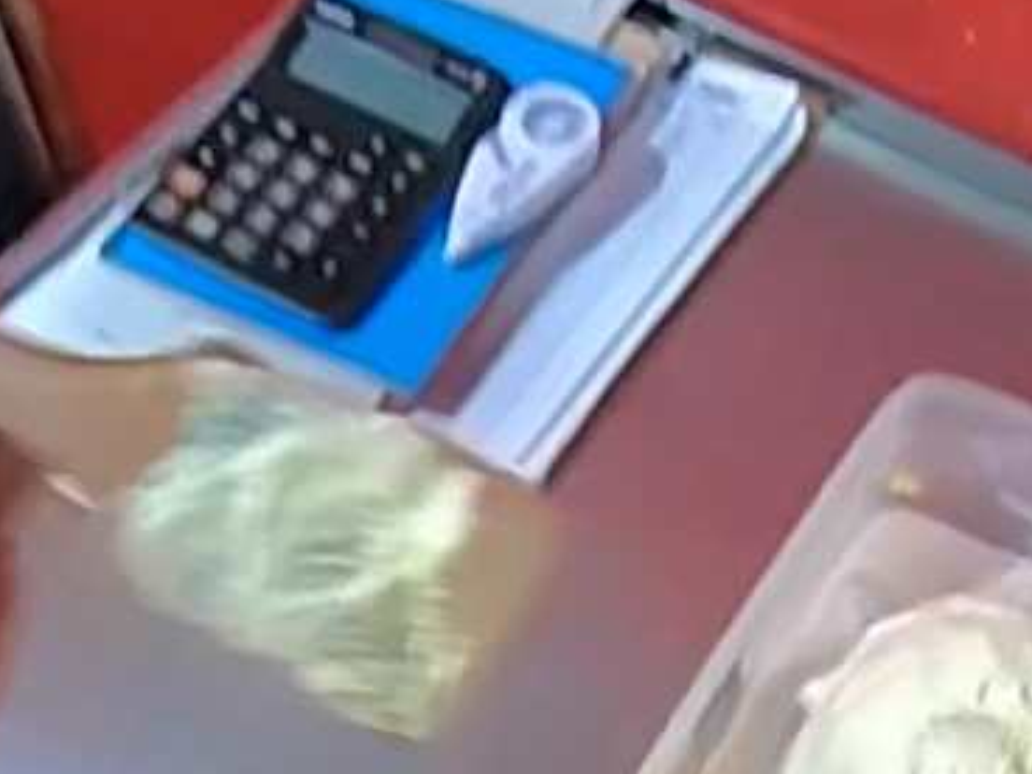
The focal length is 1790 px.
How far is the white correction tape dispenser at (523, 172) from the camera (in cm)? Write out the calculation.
Endpoints: (577, 89), (452, 263)
Physical span ≈ 8.9 cm
Apparent span = sqrt((577 - 452)^2 + (263 - 89)^2) = 214 px
Distance = focal length * physical span / apparent span = 1790 * 8.9 / 214 = 74.4 cm
